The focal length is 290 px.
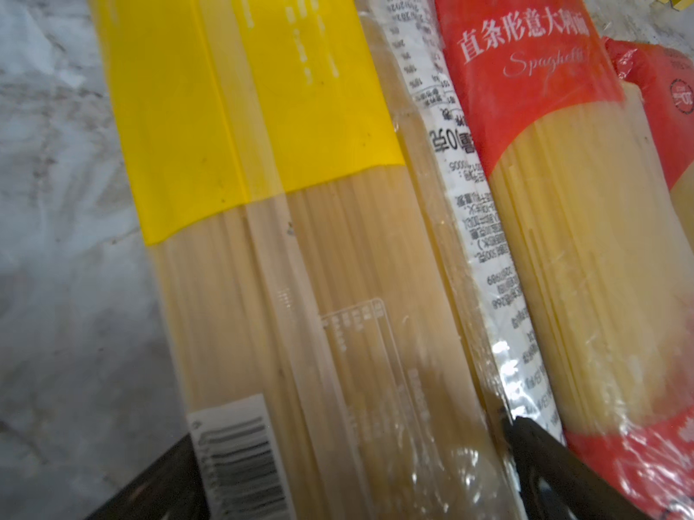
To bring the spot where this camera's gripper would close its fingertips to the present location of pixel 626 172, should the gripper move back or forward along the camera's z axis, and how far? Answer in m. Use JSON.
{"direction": "forward", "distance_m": 0.023}

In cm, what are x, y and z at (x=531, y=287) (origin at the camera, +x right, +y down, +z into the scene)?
(7.1, 1.0, 10.7)

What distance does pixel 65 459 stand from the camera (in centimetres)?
9.0

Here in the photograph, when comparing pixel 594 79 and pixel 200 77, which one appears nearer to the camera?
pixel 200 77

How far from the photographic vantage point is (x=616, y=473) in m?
0.09

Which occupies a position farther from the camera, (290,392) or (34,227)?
(34,227)

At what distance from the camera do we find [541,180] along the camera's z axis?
108 millimetres

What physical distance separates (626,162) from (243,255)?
0.15m

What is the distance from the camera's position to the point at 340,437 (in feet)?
0.24

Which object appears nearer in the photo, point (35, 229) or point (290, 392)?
point (290, 392)

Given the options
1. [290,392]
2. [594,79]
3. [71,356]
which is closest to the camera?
[290,392]

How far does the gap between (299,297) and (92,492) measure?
0.09 metres

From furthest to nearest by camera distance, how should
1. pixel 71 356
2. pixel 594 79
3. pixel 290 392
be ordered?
pixel 594 79 > pixel 71 356 > pixel 290 392

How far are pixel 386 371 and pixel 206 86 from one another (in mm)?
88

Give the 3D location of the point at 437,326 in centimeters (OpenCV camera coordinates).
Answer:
(2.6, 1.8, 8.1)

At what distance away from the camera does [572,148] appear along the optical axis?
110mm

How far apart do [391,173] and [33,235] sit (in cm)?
11.3

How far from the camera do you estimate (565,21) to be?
121 mm

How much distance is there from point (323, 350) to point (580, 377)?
0.09m

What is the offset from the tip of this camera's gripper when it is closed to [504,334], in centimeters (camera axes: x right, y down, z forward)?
(4.8, -3.1, 0.5)

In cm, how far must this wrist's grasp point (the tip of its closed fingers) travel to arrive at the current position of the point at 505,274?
7.3

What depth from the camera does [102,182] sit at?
107 millimetres

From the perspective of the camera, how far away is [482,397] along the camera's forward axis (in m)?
0.09

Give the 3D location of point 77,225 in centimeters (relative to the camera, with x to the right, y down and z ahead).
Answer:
(-8.7, -1.0, 10.3)

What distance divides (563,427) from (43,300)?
181 millimetres

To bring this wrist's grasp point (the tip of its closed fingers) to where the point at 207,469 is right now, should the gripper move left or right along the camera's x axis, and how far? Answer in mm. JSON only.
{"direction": "left", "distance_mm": 43}

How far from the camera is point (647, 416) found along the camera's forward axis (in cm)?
9.0
